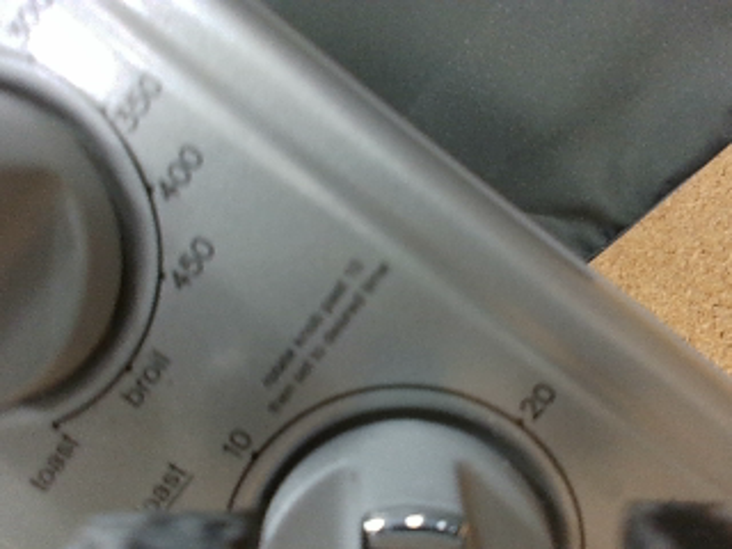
In the actual world, the point at <394, 69> is how far from the point at <602, 213> (inches)? Roughly is fine. Roughly 5 in.
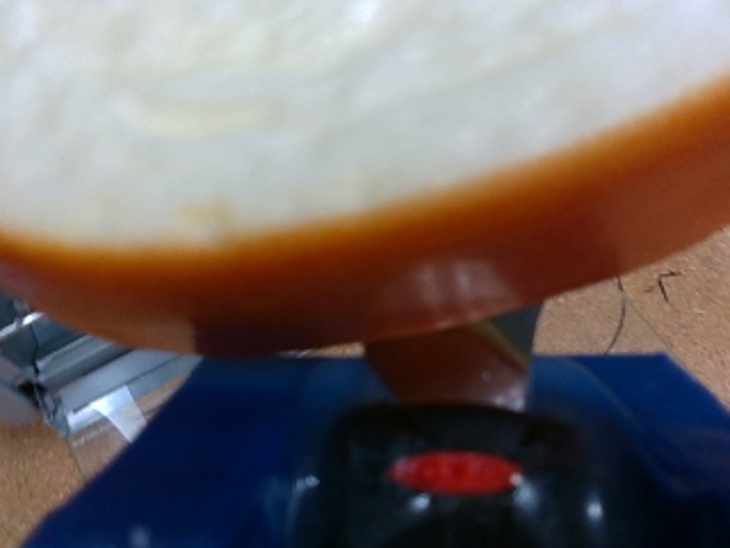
In the actual world, the point at <76, 350> is how far from the point at <576, 345> (inches)? Roughly is fine. Roughly 11 in.
